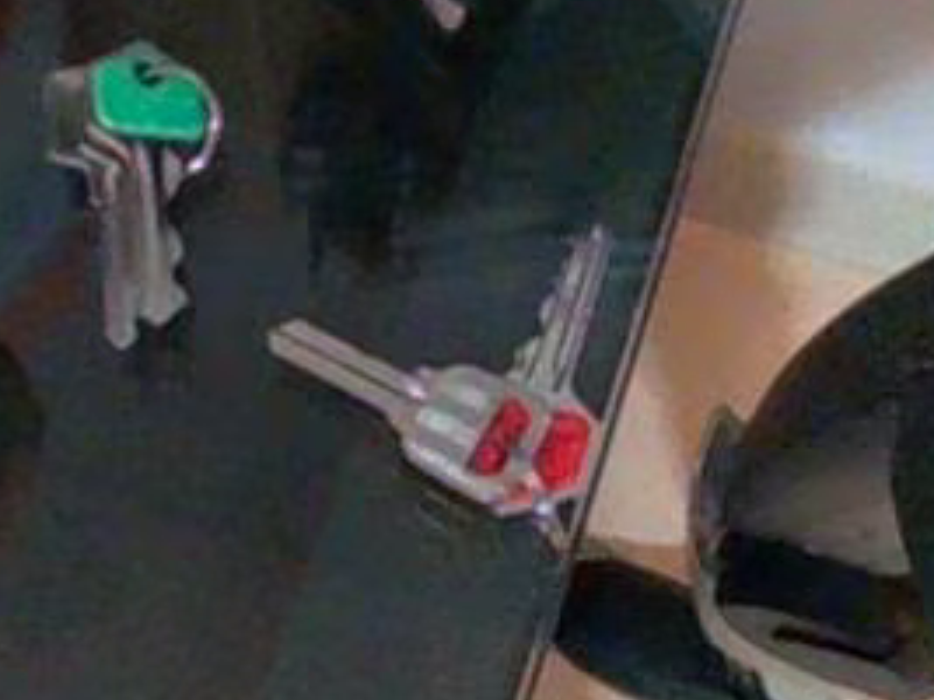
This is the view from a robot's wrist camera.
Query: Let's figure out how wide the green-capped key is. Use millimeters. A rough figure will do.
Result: about 20 mm
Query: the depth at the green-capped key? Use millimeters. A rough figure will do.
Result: about 246 mm
